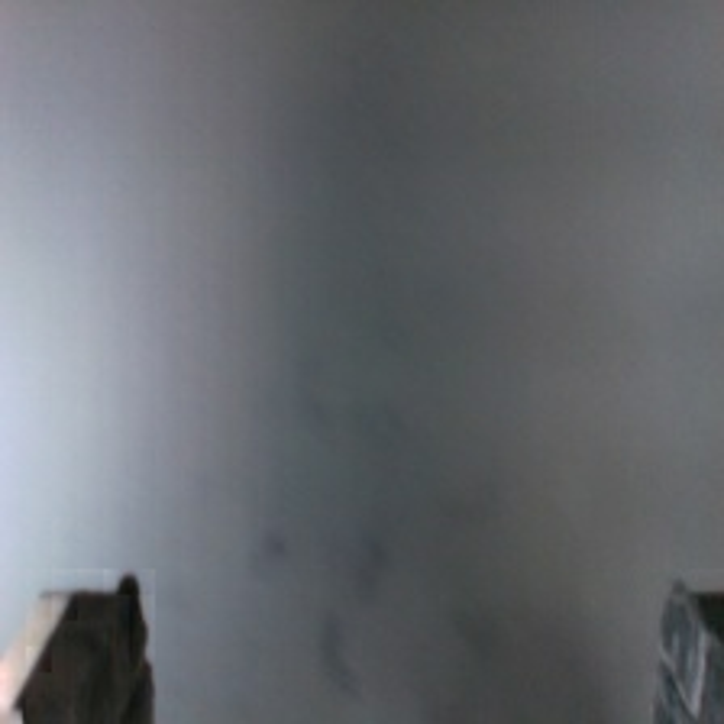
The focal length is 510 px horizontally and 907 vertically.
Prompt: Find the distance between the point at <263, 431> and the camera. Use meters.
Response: 0.189

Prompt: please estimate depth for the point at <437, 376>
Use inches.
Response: 7.2

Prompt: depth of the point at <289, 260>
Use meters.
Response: 0.177

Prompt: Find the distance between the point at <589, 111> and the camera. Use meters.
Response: 0.164

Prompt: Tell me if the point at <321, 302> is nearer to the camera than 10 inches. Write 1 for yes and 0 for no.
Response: 1

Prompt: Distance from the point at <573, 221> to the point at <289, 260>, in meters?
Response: 0.096

